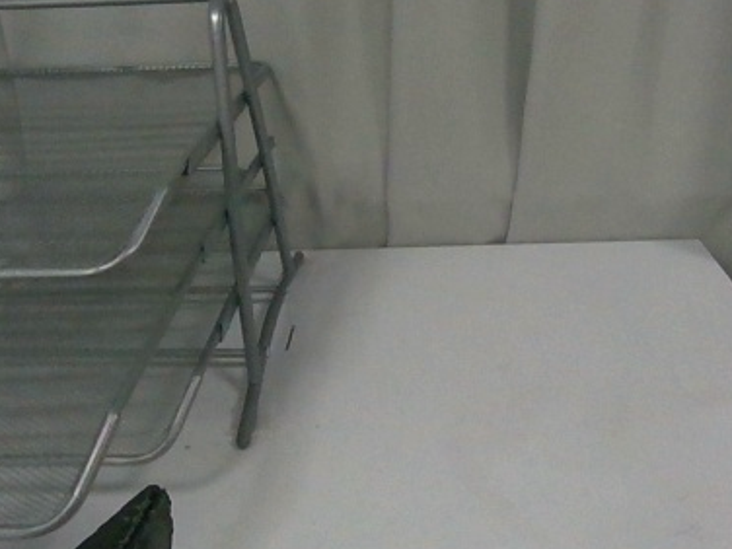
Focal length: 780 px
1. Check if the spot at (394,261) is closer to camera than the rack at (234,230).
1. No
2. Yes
1
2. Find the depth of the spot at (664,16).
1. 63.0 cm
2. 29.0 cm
1
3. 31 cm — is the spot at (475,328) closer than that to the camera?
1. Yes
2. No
2
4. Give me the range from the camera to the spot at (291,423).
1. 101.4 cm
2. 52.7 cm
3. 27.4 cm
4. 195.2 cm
2
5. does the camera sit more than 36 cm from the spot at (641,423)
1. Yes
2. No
1
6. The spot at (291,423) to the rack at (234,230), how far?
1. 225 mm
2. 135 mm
2
